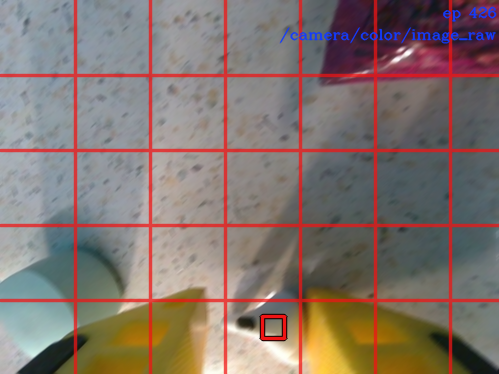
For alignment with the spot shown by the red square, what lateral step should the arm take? 0.005 meters to the right
